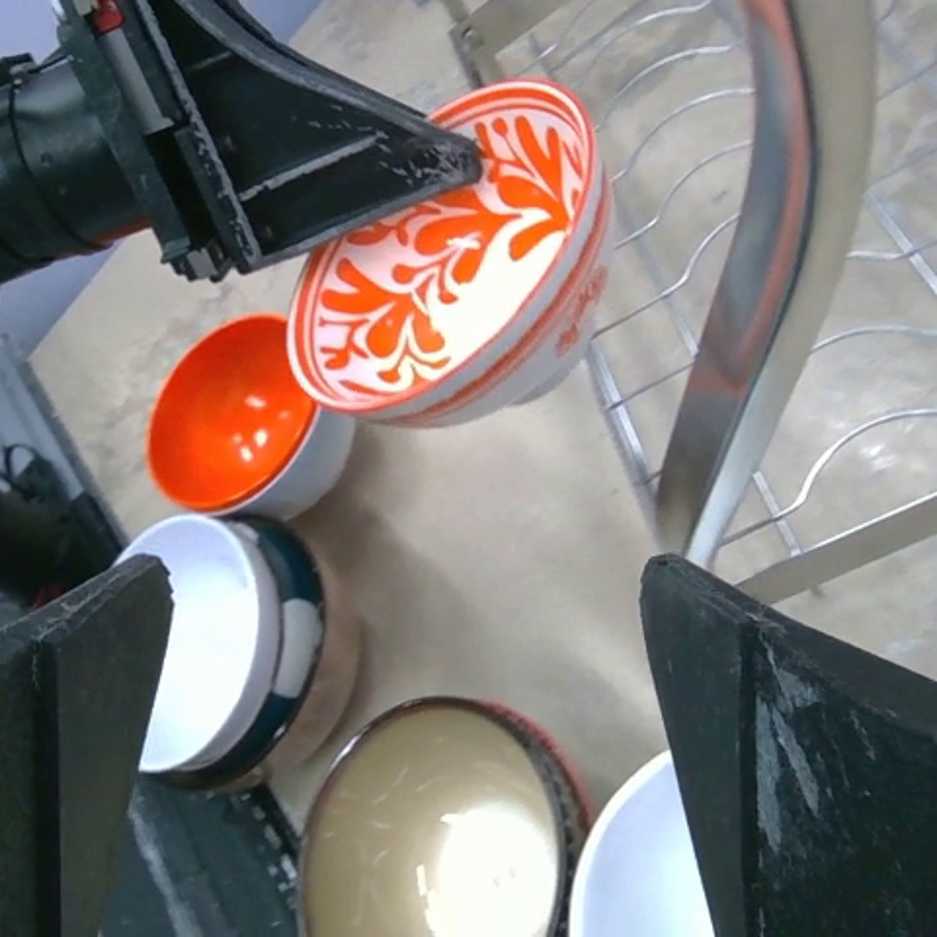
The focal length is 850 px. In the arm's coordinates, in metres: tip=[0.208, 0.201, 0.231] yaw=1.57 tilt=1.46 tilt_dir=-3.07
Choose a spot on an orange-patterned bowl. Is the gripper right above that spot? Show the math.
Orange-patterned bowl: pixel (424, 293)
Going straight down, the gripper lands at: (743, 783)
Offset right in the picture ≈ -0.037 m
Offset up in the picture ≈ 0.135 m
Picture right, in the arm's axes = (cos(yaw), sin(yaw)) = (cos(1.57), sin(1.57)) = (0.001, 1.000)
Picture up, in the arm's axes = (-sin(yaw), cos(yaw)) = (-1.000, 0.001)
Move = offset right × picture right + offset up × picture up = -0.037 × (0.001, 1.000) + 0.135 × (-1.000, 0.001) = (-0.135, -0.037) m
Goal = tip + move = (0.208, 0.201) + (-0.135, -0.037) = (0.073, 0.164) m
Distance to move = √((-0.135)² + (-0.037)²) = 0.140 m
Lined up (within 0.02 m)? 0.140 ≥ 0.02, so no
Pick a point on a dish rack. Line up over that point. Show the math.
Dish rack: pixel (918, 174)
Going straight down, the gripper lands at: (743, 783)
Offset right in the picture ≈ 0.124 m
Offset up in the picture ≈ 0.239 m
Picture right, in the arm's axes = (cos(yaw), sin(yaw)) = (cos(1.57), sin(1.57)) = (0.001, 1.000)
Picture up, in the arm's axes = (-sin(yaw), cos(yaw)) = (-1.000, 0.001)
Move = offset right × picture right + offset up × picture up = 0.124 × (0.001, 1.000) + 0.239 × (-1.000, 0.001) = (-0.239, 0.124) m
Goal = tip + move = (0.208, 0.201) + (-0.239, 0.124) = (-0.031, 0.325) m
Distance to move = √((-0.239)² + 0.124²) = 0.269 m
Lined up before the move (within 0.02 m)? 0.269 ≥ 0.02, so no
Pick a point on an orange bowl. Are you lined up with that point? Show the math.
Orange bowl: pixel (235, 408)
Going straight down, the gripper lands at: (743, 783)
Offset right in the picture ≈ -0.223 m
Offset up in the picture ≈ 0.217 m
Picture right, in the arm's axes = (cos(yaw), sin(yaw)) = (cos(1.57), sin(1.57)) = (0.001, 1.000)
Picture up, in the arm's axes = (-sin(yaw), cos(yaw)) = (-1.000, 0.001)
Move = offset right × picture right + offset up × picture up = -0.223 × (0.001, 1.000) + 0.217 × (-1.000, 0.001) = (-0.217, -0.223) m
Goal = tip + move = (0.208, 0.201) + (-0.217, -0.223) = (-0.009, -0.022) m
Distance to move = √((-0.217)² + (-0.223)²) = 0.311 m
Lined up (within 0.02 m)? 0.311 ≥ 0.02, so no
